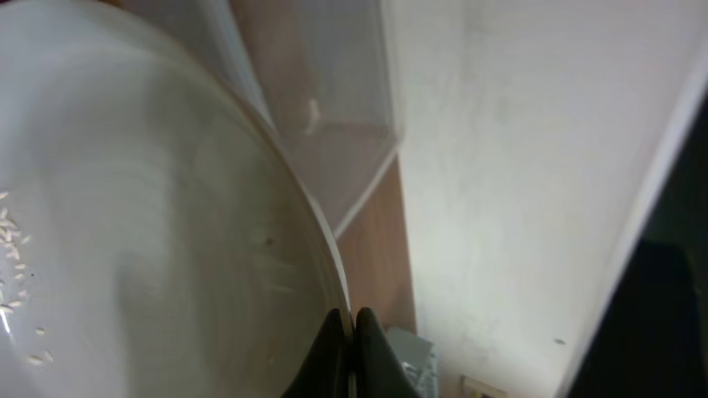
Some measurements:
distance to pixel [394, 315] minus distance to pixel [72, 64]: 69 cm
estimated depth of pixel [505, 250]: 68 cm
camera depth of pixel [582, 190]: 53 cm
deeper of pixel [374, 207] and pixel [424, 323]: pixel [424, 323]
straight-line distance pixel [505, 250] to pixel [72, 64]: 69 cm
